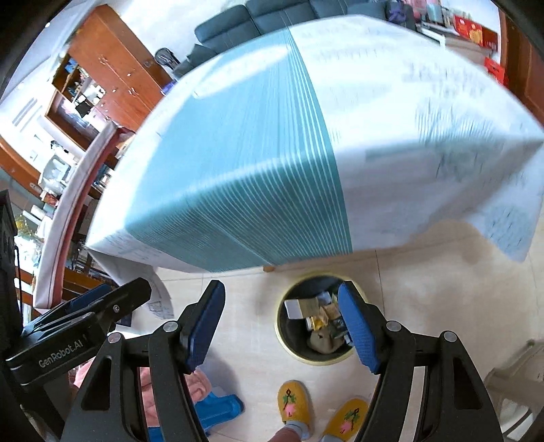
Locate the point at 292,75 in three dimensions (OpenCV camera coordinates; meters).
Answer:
(0.016, -0.192, 0.206)

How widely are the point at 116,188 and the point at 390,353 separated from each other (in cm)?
39.4

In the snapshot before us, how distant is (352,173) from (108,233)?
30.5cm

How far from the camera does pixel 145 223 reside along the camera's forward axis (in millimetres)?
198

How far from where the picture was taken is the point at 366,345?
3.18 inches

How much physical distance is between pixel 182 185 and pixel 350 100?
17.3 centimetres

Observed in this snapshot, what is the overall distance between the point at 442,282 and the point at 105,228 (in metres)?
1.021

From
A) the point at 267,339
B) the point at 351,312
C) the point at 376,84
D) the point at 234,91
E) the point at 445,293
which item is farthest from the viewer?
the point at 267,339

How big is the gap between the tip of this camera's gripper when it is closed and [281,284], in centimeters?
80.2

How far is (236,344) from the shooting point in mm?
857

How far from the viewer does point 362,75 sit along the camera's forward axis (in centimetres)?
16.3

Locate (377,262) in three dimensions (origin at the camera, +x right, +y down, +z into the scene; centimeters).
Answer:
(39.9, 12.4, 79.0)

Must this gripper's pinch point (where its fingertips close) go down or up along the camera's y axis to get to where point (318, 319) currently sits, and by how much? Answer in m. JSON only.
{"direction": "down", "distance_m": 0.254}

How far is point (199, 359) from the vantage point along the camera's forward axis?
0.077 metres

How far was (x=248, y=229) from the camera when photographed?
0.677 feet

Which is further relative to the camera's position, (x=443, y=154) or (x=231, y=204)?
(x=231, y=204)

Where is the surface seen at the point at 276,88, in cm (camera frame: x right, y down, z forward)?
(-0.4, -16.5, 20.1)

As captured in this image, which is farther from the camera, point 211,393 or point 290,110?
point 211,393

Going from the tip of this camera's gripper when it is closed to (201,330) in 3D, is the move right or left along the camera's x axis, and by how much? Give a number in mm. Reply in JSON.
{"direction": "left", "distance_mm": 38}

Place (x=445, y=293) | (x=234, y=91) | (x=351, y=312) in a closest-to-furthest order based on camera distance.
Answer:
(x=351, y=312) → (x=234, y=91) → (x=445, y=293)

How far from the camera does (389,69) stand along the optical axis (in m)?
0.156

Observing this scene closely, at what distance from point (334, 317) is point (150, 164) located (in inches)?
26.11

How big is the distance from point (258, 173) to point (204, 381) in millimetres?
811

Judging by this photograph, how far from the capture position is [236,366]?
0.809m

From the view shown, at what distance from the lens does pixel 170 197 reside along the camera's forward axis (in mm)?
183

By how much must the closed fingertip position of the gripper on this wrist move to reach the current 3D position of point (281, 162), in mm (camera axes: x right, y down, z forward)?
(0, -87, 17)

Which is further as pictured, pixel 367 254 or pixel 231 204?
pixel 367 254
